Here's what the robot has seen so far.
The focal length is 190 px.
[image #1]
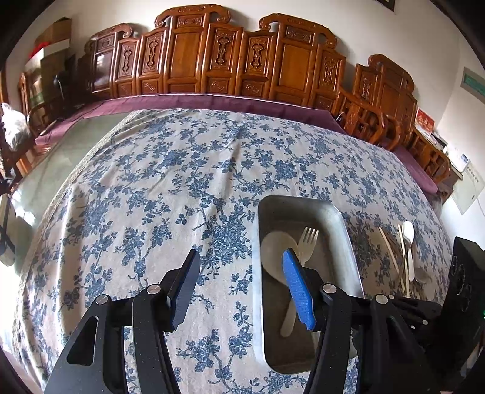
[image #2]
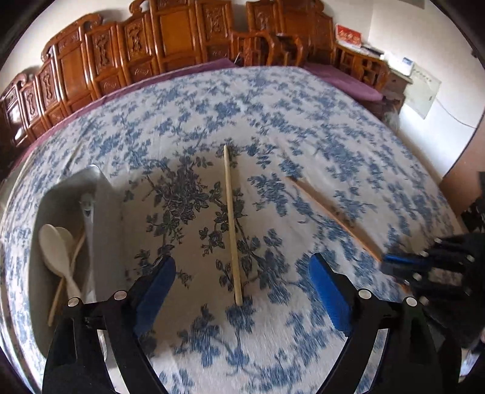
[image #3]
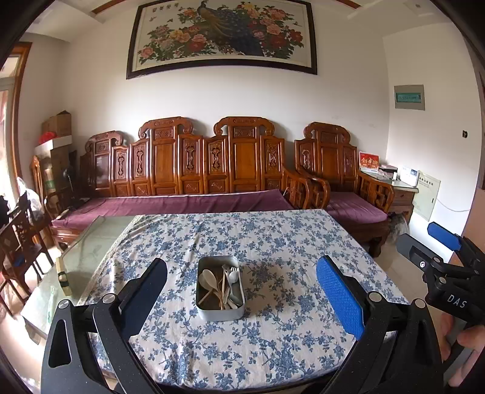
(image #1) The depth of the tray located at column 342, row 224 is 9 inches.
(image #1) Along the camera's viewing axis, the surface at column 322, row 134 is 21 inches out.
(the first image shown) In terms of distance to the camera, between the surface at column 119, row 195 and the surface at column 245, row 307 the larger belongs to the surface at column 119, row 195.
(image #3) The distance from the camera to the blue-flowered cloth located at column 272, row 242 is 29 inches.
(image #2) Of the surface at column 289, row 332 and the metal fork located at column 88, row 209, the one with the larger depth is the metal fork located at column 88, row 209.
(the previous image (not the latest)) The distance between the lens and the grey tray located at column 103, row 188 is 6 inches.
